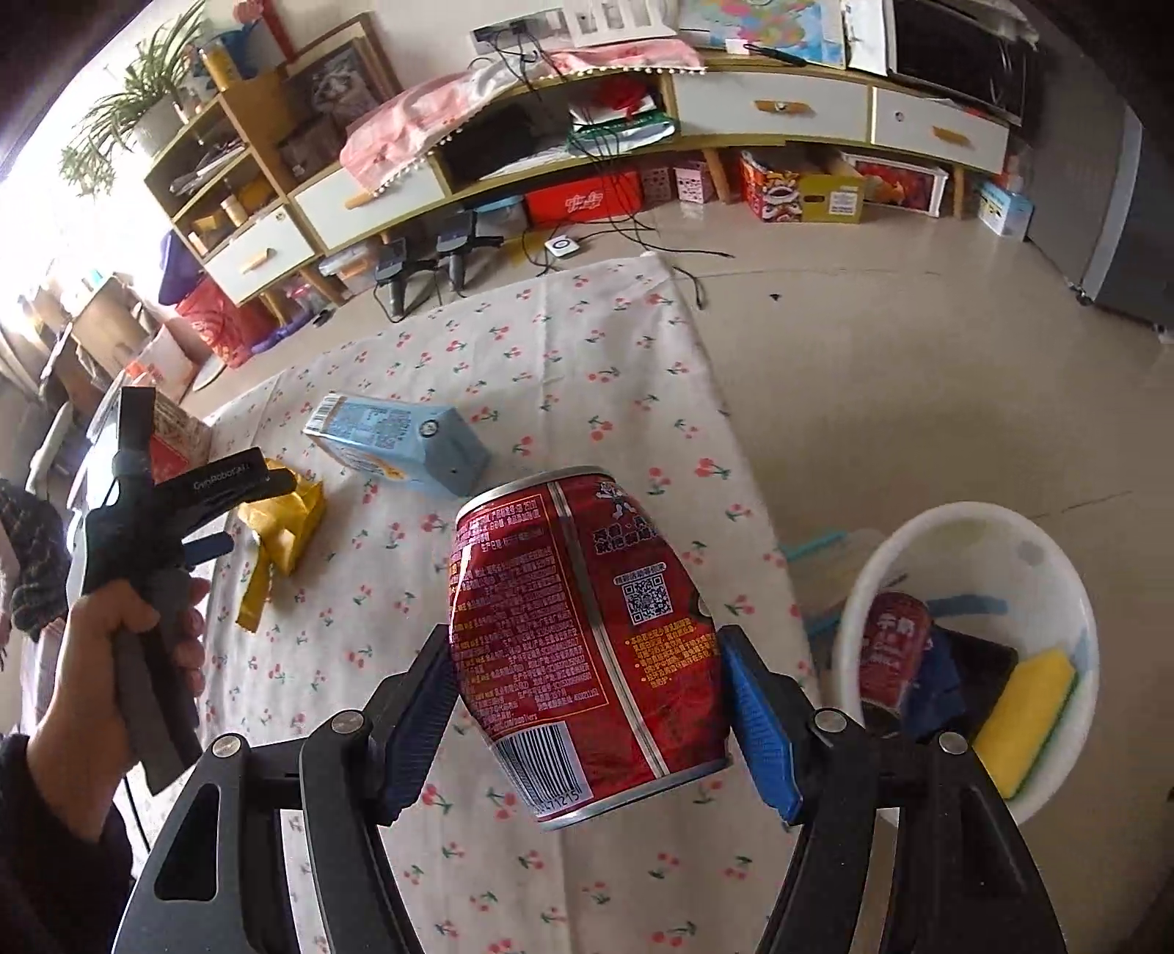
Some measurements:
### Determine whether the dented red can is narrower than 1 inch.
no

